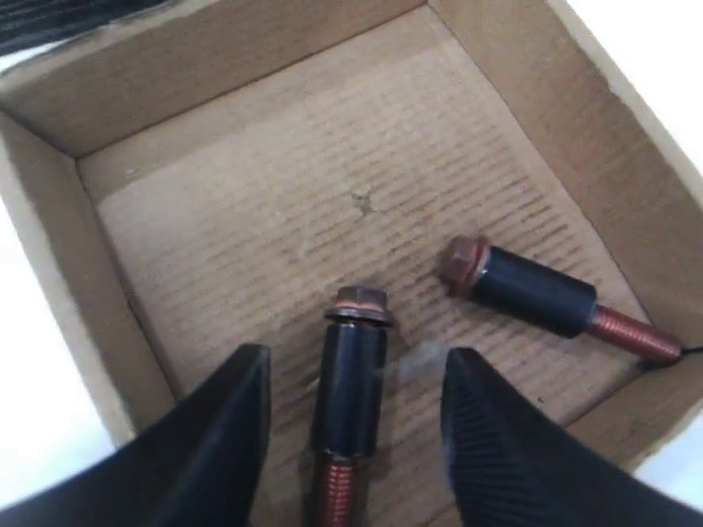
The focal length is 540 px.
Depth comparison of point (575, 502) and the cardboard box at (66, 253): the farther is the cardboard box at (66, 253).
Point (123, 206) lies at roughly 0.169 m from the camera.
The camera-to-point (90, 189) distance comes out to 0.170 m.
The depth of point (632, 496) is 0.066 m.
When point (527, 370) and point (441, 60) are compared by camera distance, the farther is point (441, 60).
